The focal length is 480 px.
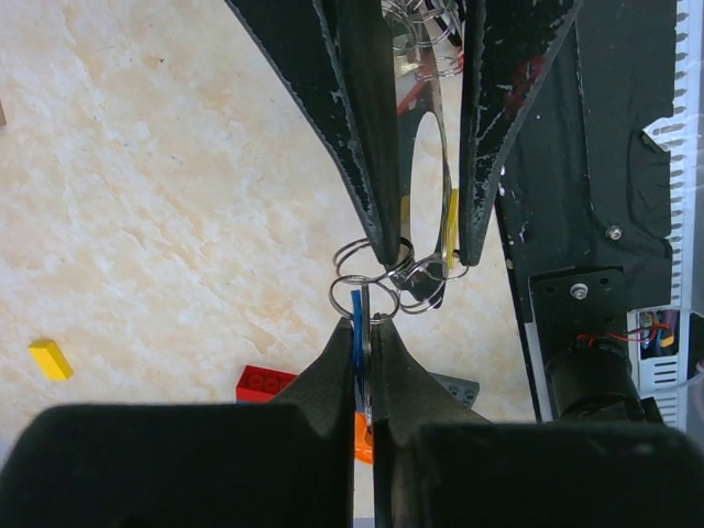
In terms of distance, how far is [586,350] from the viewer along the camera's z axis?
1.288ft

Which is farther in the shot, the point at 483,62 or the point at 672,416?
the point at 672,416

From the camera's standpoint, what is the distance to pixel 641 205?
325 millimetres

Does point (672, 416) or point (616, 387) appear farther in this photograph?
point (672, 416)

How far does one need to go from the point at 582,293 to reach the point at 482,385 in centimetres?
13.9

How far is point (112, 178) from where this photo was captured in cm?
39.7

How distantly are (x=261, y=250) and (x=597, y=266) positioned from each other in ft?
0.898

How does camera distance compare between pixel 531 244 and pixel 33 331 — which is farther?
pixel 33 331

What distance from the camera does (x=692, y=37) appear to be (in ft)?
0.879

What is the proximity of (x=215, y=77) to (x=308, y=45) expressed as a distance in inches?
11.16

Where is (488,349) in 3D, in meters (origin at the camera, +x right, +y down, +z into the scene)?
(0.125, 0.078, 0.431)

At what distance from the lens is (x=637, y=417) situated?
1.30 inches

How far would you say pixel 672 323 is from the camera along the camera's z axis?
379 mm

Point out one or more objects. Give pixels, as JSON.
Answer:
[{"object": "blue-headed key", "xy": [358, 312]}, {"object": "grey strap keyring", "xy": [440, 154]}]

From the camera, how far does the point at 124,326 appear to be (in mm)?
495

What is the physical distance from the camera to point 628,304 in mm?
373

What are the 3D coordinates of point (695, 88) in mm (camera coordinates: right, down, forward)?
(211, -108, 281)

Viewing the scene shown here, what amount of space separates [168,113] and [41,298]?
0.892ft
